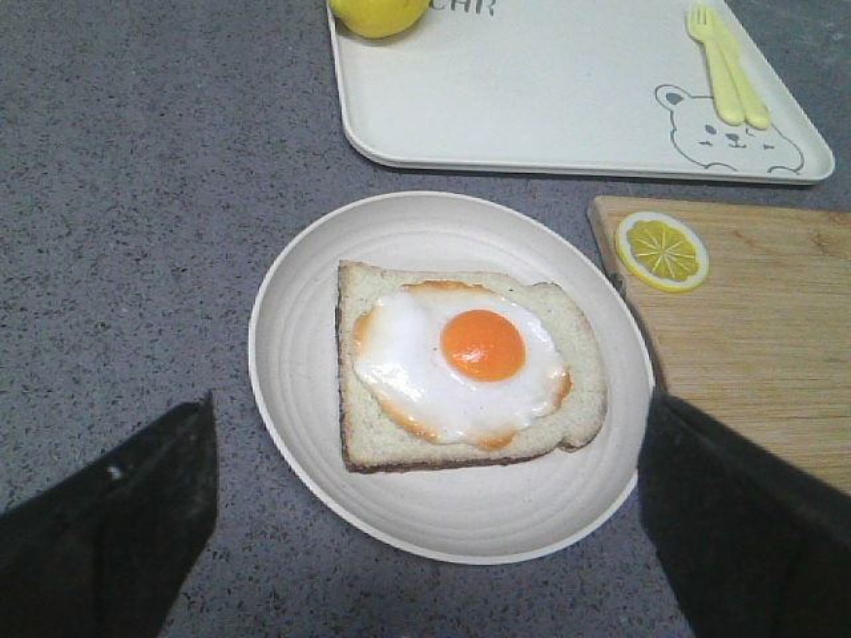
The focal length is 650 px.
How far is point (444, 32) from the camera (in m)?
0.500
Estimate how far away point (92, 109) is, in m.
0.381
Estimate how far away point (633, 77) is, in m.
0.522
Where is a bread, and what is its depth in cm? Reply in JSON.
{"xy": [376, 445], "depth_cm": 28.6}
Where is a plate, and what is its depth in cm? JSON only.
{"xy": [524, 511], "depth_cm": 29.5}
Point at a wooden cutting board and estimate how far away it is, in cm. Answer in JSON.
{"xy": [751, 346], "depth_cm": 36.9}
